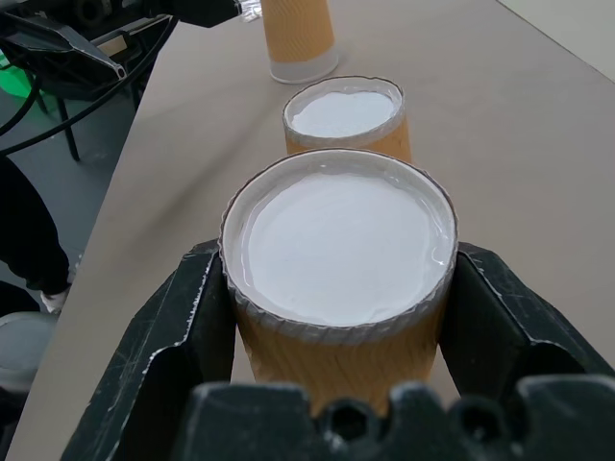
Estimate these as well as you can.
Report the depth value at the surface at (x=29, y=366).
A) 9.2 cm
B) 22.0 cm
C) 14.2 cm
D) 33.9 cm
D)
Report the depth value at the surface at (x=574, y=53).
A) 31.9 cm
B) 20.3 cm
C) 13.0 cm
A)
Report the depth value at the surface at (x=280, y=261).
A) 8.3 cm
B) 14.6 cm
A)
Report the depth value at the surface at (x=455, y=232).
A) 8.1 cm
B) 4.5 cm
A)
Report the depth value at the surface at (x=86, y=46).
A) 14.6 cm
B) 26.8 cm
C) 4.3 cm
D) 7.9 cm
A)
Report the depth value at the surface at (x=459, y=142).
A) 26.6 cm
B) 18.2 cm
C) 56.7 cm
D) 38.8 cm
A)
